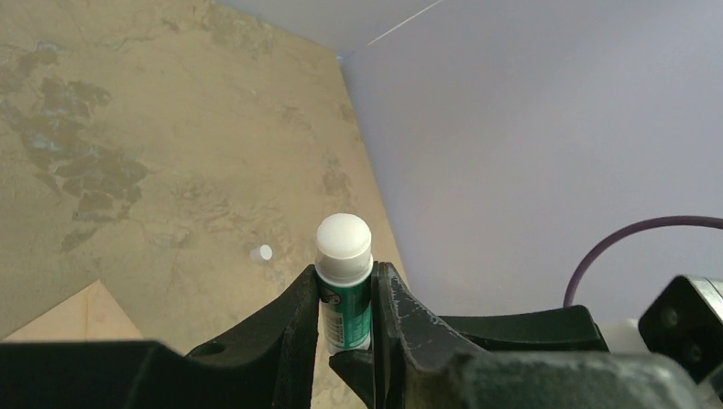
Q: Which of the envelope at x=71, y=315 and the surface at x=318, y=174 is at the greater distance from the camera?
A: the surface at x=318, y=174
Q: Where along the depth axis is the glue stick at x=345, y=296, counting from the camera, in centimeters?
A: 13.2 cm
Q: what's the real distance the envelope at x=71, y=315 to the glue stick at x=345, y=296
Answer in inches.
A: 12.3 in
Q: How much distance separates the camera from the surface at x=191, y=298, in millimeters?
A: 420 mm
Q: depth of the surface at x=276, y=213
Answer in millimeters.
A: 564 mm
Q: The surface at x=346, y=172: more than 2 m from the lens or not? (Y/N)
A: N
